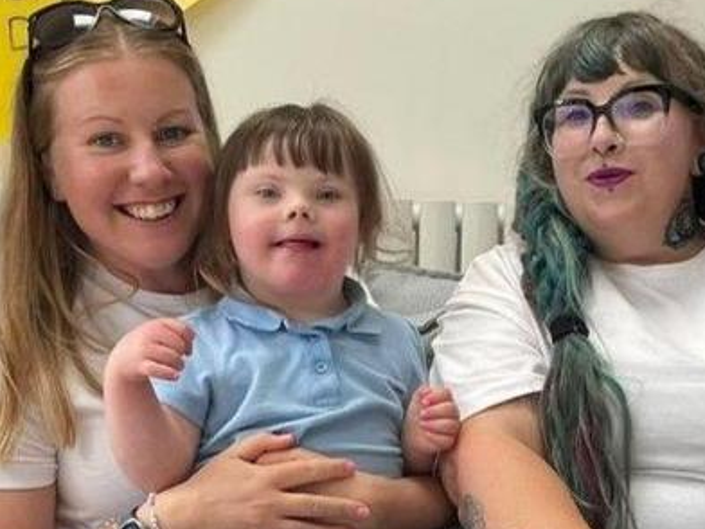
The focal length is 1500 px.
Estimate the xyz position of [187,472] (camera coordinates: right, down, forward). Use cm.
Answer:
(-15, 20, 142)

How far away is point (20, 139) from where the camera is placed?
157 centimetres

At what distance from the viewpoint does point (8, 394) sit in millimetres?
1414

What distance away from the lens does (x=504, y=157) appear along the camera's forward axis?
249 cm

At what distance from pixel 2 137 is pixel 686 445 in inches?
55.6

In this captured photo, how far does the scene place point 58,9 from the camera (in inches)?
62.8

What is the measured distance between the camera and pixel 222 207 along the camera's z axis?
1533 millimetres

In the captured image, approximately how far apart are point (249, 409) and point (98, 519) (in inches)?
7.2

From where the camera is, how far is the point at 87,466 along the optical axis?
1.44 metres

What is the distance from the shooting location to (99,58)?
155 centimetres

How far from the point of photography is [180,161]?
1.54 m

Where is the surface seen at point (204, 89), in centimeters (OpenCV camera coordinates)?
(-16, -19, 163)

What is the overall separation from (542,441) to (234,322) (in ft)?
1.06

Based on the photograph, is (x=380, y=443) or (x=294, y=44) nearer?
(x=380, y=443)

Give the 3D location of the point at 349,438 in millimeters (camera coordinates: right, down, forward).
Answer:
(-2, 167, 1443)

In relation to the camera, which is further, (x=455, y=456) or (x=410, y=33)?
(x=410, y=33)

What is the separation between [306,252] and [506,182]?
108 cm

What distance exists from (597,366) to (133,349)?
0.43m

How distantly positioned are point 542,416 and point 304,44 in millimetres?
1215

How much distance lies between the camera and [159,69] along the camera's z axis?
5.10 feet

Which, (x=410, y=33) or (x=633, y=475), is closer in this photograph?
(x=633, y=475)
